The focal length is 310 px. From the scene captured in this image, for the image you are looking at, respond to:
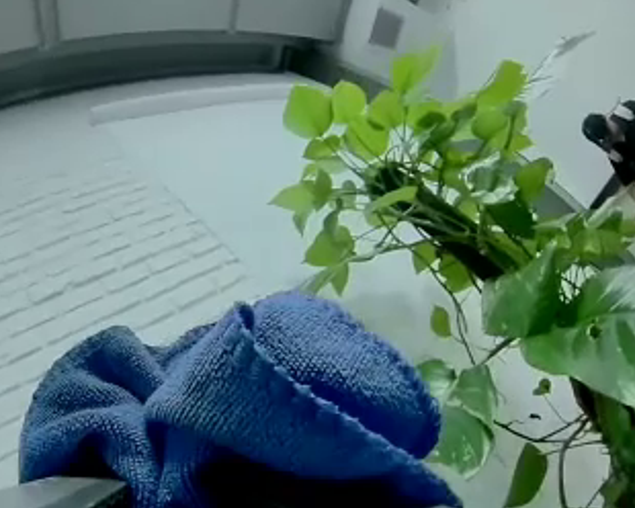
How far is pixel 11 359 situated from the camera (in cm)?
43.5

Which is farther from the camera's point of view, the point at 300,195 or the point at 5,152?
the point at 5,152

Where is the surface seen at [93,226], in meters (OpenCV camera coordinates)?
(-0.685, -0.110, 0.808)

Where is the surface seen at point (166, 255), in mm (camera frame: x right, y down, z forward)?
(-426, -5, 832)

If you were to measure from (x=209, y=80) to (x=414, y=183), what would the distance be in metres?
2.248

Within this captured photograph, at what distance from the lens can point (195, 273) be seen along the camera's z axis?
2.697 feet

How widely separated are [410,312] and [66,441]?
103.8cm

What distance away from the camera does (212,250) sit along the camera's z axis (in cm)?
90.6

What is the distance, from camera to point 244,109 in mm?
1916

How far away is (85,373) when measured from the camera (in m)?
0.073

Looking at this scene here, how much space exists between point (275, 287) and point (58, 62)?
2217 mm

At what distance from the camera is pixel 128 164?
1114mm

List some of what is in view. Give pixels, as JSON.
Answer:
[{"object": "bunched blue terry cloth", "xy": [289, 386]}]

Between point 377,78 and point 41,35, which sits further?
point 377,78

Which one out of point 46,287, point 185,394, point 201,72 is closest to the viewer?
point 185,394

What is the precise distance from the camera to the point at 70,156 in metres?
1.052

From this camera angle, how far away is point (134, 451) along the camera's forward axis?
66 millimetres

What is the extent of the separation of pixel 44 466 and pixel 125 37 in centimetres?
246.5
